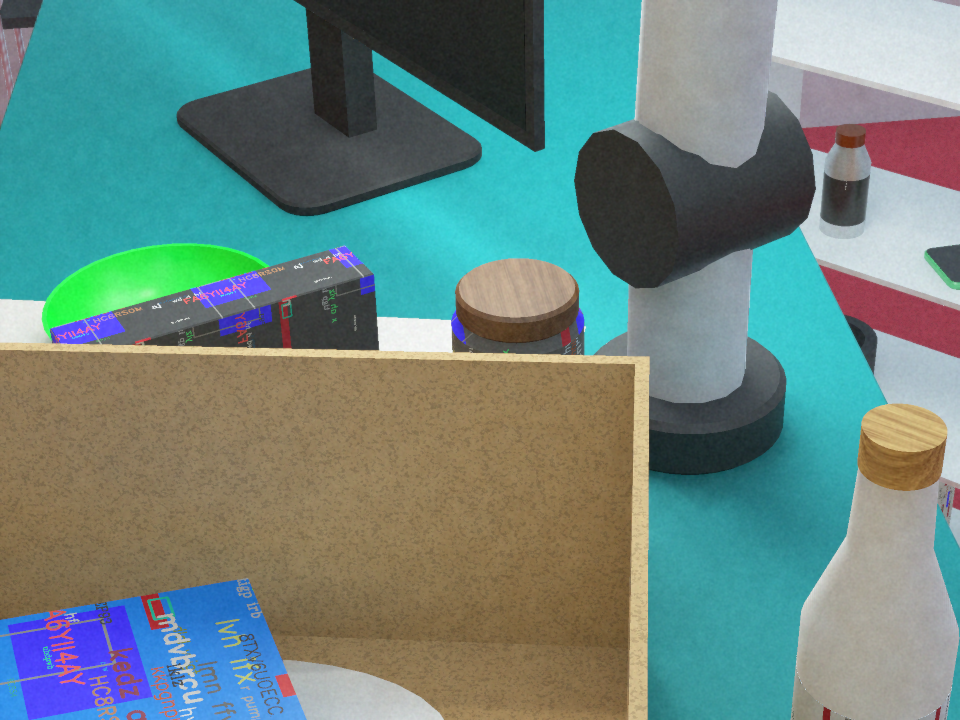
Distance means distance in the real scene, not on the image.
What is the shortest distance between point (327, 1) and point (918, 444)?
77.0cm

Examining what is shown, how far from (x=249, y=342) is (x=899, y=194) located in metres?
1.095

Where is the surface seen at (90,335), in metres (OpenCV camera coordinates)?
(-0.213, -0.013, 0.959)

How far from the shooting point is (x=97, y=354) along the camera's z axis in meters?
0.796

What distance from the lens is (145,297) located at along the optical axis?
1.152m

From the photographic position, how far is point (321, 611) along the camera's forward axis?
86.9 centimetres

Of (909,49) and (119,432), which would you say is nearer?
(119,432)

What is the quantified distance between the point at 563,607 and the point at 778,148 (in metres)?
0.269

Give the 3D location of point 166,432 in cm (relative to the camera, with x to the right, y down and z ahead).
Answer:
(-14.6, 3.4, 81.7)

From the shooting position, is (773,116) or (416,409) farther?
(773,116)

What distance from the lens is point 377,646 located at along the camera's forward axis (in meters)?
0.872

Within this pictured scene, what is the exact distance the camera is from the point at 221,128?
1366 millimetres

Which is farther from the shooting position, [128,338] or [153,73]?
[153,73]

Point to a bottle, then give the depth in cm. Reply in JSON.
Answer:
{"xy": [883, 587], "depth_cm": 64.3}

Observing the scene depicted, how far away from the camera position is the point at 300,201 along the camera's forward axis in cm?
126.0

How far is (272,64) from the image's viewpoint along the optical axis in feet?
4.898

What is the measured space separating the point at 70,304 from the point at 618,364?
1.557 ft

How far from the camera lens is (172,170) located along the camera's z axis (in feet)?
4.361
